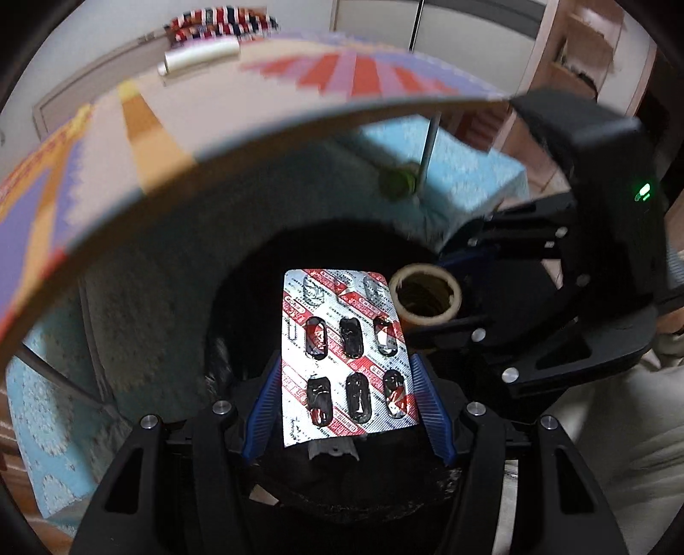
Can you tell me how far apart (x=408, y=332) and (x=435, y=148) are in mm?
669

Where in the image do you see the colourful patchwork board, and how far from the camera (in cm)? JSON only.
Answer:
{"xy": [171, 141], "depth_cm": 10.0}

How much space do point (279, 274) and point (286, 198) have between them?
0.278m

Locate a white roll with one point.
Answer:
(201,52)

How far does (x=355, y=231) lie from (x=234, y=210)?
11.14 inches

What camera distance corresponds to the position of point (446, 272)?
162mm

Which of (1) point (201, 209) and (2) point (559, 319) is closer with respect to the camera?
(2) point (559, 319)

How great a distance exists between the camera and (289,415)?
97 millimetres

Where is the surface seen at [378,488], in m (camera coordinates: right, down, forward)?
(0.023, 0.152, 0.160)

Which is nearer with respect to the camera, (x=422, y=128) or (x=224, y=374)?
(x=224, y=374)

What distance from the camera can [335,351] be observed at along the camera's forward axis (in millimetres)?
118

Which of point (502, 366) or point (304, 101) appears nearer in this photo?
point (502, 366)

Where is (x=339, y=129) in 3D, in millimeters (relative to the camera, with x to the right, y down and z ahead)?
(-6, -92, 128)

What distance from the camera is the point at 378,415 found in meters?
0.103

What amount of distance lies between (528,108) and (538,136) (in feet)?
0.073

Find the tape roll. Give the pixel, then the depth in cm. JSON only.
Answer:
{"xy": [427, 295], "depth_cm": 17.6}

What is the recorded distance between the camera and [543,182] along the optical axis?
1.471 meters

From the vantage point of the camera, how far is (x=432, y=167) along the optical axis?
1.875 ft

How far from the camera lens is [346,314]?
0.131 meters

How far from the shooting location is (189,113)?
11.9cm

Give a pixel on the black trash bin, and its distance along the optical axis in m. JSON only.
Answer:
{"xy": [247, 289], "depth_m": 0.180}
